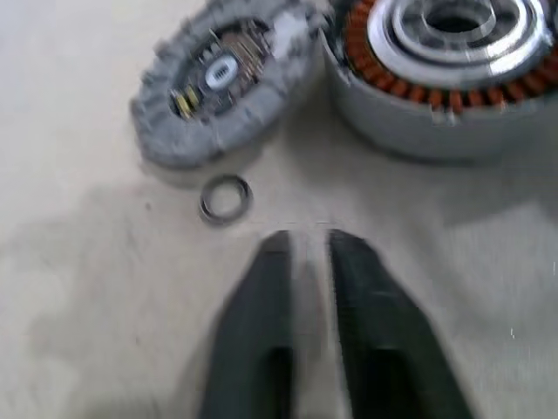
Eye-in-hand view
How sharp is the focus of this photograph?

The photograph is rather soft and blurry, particularly at the dark gripper fingers in the foreground.

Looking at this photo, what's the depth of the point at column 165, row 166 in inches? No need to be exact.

About 6 inches.

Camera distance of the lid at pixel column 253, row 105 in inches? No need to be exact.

About 5 inches.

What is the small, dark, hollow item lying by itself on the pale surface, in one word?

Ring

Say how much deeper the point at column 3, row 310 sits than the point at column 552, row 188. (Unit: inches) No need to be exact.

About 1 inch.

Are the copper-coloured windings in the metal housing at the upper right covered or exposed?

Exposed

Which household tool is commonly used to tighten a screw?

A screwdriver

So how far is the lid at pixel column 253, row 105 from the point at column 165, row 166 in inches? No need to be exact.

About 2 inches.

